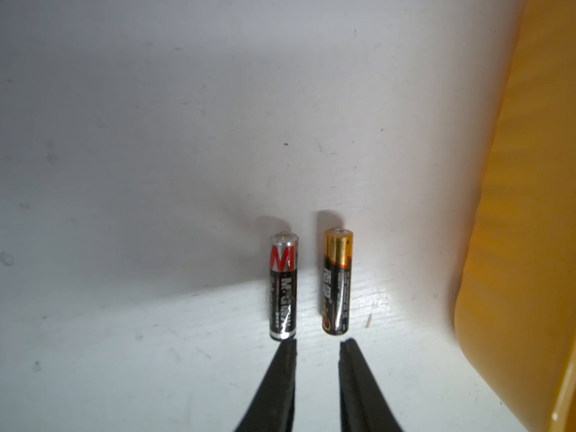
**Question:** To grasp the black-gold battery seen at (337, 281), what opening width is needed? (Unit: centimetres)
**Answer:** About 1.3cm.

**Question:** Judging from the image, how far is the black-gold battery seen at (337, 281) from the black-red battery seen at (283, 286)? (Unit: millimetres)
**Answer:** Close to 26mm.

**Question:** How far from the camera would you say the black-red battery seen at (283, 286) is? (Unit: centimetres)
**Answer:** Depth: 11.2cm.

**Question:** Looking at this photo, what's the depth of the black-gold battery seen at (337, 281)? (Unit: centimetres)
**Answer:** Maybe 11.6cm.

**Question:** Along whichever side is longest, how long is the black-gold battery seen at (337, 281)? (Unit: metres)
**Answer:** I'd say 0.050m.

